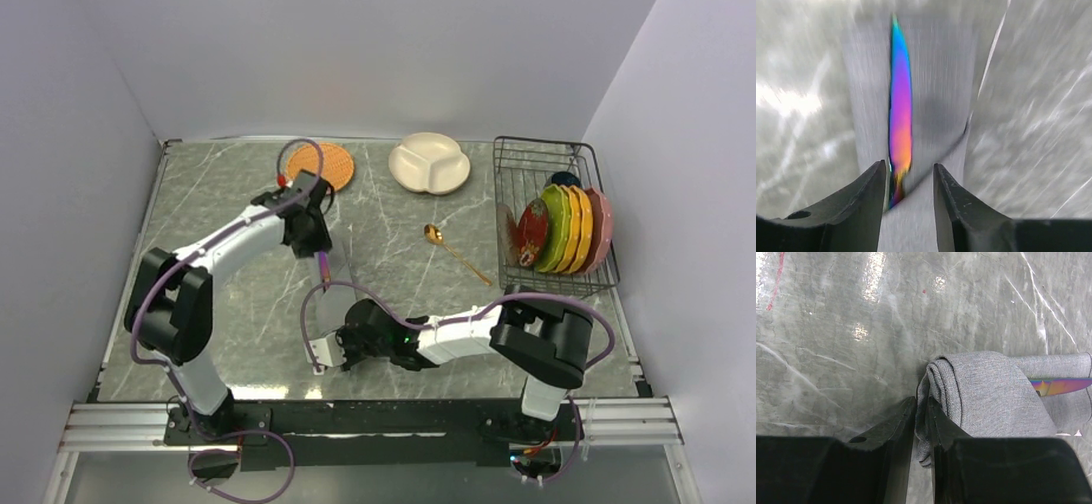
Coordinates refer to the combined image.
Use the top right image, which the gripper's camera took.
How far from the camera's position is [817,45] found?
18.1 centimetres

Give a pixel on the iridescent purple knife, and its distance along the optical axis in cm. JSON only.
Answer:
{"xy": [901, 108], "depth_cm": 20.3}

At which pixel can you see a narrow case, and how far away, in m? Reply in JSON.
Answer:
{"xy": [940, 89], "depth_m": 0.206}

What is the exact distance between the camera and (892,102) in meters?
0.201

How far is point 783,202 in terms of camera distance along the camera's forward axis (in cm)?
22.1

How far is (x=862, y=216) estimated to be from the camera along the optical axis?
0.088 meters

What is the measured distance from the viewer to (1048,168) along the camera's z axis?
0.269 meters

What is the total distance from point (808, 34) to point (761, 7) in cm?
3.1

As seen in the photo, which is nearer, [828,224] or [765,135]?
[828,224]

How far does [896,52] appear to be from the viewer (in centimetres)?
19.1

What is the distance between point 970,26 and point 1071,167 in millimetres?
186

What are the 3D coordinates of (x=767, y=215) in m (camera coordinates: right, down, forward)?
(-0.139, 0.079, 0.222)

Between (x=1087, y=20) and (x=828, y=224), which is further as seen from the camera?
(x=1087, y=20)

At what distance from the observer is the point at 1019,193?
274mm

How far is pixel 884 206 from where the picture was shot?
218 millimetres

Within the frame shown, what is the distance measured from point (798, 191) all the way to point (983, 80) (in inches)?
7.23

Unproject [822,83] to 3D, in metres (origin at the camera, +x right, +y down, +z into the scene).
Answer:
(-0.074, -0.031, 0.191)

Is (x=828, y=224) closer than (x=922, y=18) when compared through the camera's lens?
Yes

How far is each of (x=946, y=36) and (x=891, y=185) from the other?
126mm
